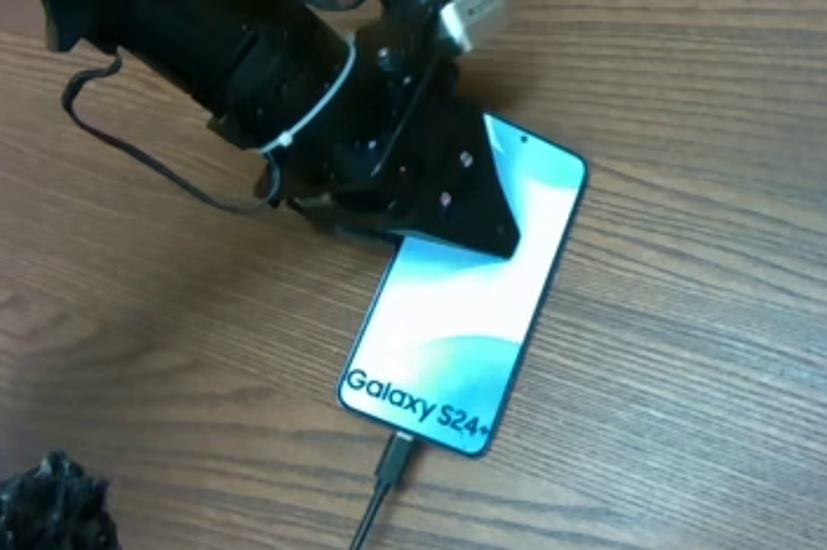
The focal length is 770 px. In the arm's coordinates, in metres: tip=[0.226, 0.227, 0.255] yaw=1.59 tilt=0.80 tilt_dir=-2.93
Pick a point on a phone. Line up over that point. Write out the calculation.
Phone: pixel (438, 353)
Spot straight below the gripper: (606, 507)
Error right in the image ~ -0.077 m
Error up in the image ~ 0.069 m
Image right, in the arm's axes = (cos(yaw), sin(yaw)) = (cos(1.59), sin(1.59)) = (-0.019, 1.000)
Image up, in the arm's axes = (-sin(yaw), cos(yaw)) = (-1.000, -0.019)
Move = error right * image right + error up * image up = -0.077 * (-0.019, 1.000) + 0.069 * (-1.000, -0.019) = (-0.068, -0.078) m
Goal = tip + move = (0.226, 0.227) + (-0.068, -0.078) = (0.158, 0.149) m
Distance to move = sqrt((-0.068)**2 + (-0.078)**2) = 0.103 m
Lined up already (within 0.02 m)? 0.103 >= 0.02, so no
